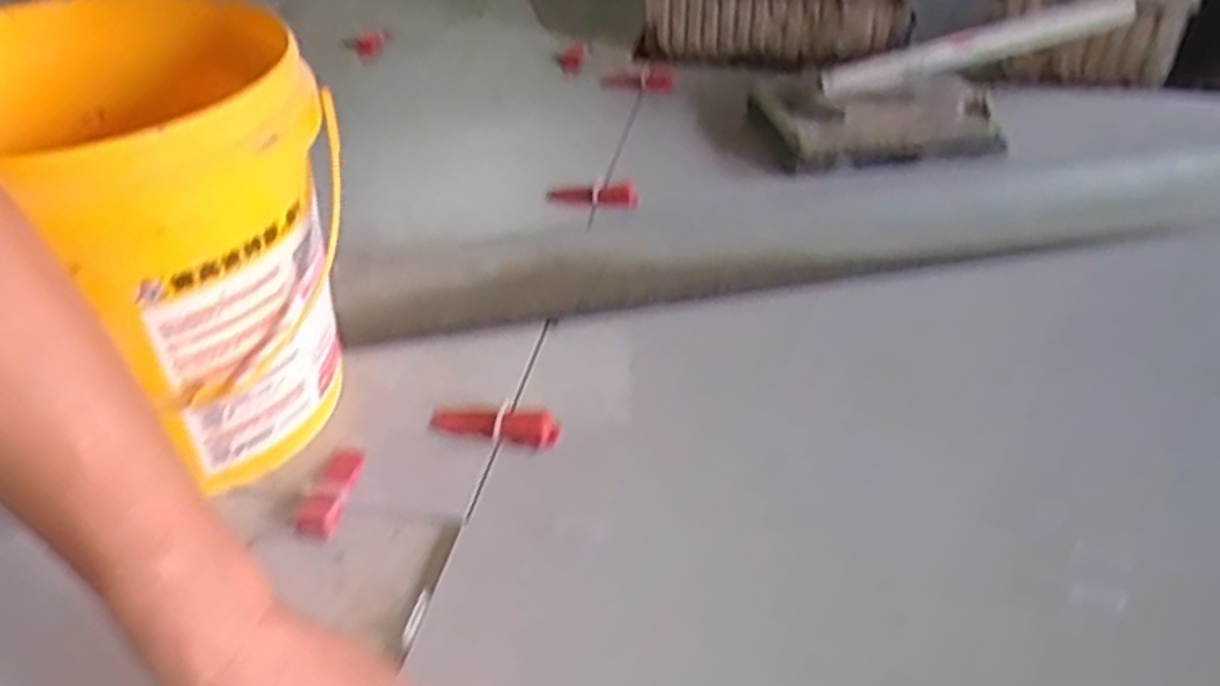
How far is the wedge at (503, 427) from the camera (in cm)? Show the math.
Edges: (429, 424), (560, 430)
Real size ≈ 8.9 cm
Size in the image = sqrt((560 - 429)^2 + (430 - 424)^2) = 131 px
Focal length ≈ 950 px
Depth = focal length * real size / size in the image = 950 * 8.9 / 131 = 64.5 cm
